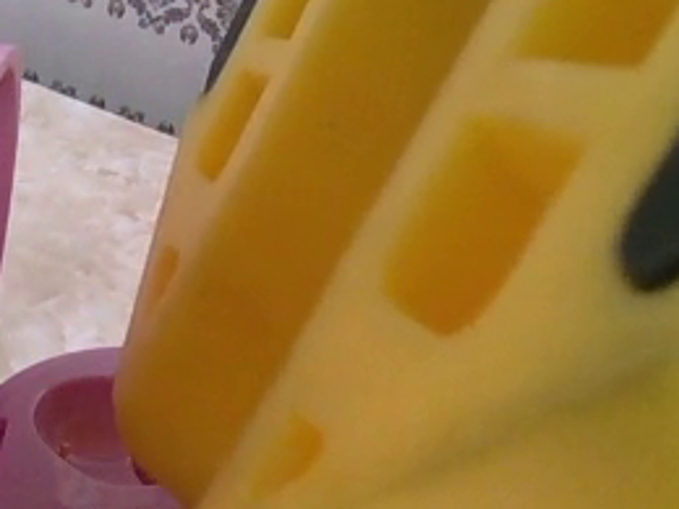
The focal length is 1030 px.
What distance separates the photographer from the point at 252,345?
0.262 ft

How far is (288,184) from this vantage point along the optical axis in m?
0.08

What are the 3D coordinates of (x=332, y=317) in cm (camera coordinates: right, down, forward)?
(-0.1, 0.3, 5.7)

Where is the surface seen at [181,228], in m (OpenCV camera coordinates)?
(-0.013, -0.002, 0.086)

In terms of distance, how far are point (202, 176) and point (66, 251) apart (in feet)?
1.57

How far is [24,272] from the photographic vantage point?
0.52m

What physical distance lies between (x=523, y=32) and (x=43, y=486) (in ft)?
0.18

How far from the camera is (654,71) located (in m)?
0.04

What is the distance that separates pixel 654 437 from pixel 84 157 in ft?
2.07

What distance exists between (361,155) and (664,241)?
1.73 inches

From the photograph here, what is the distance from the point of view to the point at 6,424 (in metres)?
0.09

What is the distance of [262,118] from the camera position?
0.08m

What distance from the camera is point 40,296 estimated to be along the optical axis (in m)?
0.51

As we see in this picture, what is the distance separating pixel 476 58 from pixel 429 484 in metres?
0.02

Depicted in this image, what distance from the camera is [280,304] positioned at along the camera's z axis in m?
0.08

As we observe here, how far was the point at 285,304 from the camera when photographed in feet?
0.26

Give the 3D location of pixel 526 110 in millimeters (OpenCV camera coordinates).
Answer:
(8, -6, 49)
